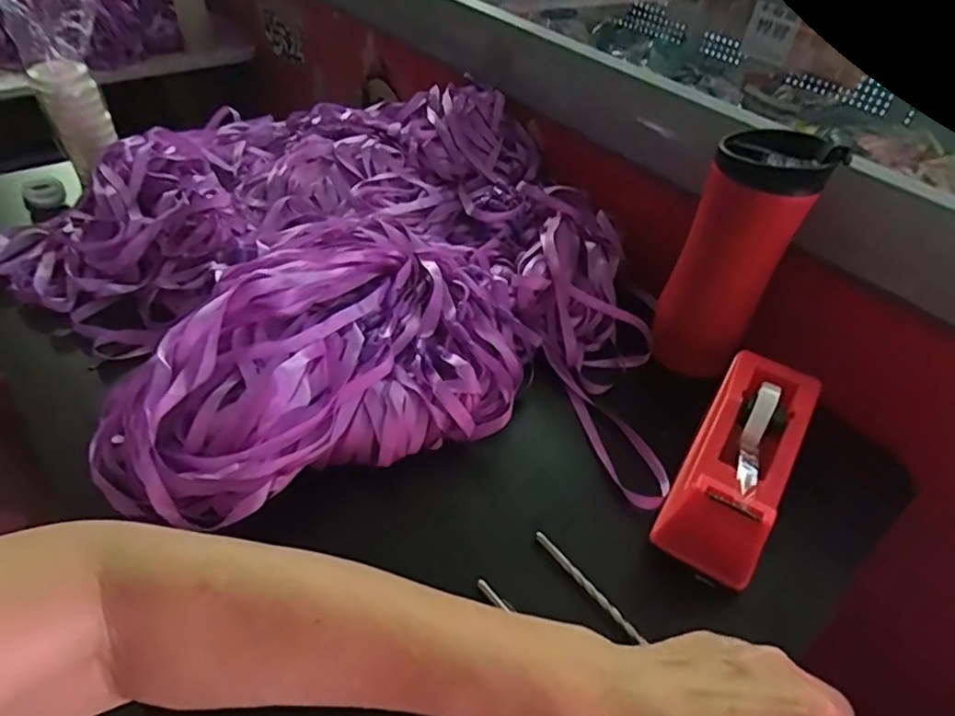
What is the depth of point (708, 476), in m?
0.35
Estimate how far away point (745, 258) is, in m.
0.42
